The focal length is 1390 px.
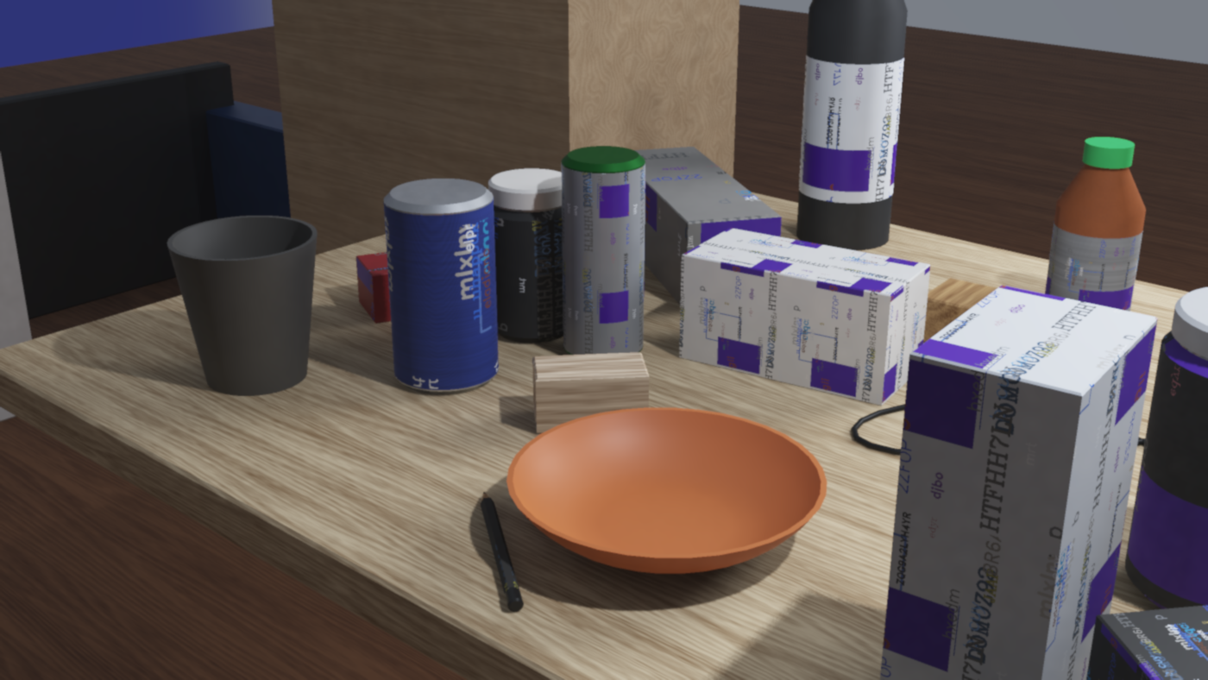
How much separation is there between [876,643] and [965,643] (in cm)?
9.7

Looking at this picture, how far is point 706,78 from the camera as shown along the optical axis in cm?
187.9

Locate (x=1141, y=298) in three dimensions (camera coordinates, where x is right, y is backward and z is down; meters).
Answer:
(0.394, -1.017, -0.031)

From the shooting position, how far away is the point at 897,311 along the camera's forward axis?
2.730 feet

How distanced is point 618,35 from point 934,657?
1.297m

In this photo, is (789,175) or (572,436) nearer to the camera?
(572,436)

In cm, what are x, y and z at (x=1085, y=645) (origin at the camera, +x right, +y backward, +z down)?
(19.2, -55.3, 12.2)

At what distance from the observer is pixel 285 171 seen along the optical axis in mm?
2679

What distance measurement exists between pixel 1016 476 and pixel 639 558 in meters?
0.195

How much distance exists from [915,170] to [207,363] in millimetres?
3003

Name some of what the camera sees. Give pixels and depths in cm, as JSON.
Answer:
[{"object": "jar", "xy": [528, 255], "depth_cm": 90.6}, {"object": "box", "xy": [1014, 487], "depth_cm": 48.8}]

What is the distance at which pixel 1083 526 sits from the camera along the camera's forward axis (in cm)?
50.5

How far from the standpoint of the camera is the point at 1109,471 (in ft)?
1.703

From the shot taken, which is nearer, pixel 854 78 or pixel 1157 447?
pixel 1157 447

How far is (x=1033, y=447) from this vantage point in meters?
0.479

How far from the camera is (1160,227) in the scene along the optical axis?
3.173 metres

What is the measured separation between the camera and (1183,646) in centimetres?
48.7

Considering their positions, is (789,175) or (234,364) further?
(789,175)
